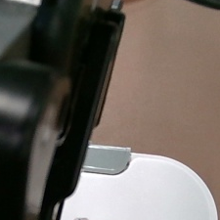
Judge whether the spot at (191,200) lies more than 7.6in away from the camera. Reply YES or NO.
YES
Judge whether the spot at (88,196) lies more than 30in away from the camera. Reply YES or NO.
NO
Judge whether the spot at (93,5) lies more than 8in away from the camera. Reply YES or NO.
NO
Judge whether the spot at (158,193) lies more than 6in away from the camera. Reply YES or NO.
YES
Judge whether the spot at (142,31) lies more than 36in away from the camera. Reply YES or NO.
NO
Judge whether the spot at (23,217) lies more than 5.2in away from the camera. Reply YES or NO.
NO
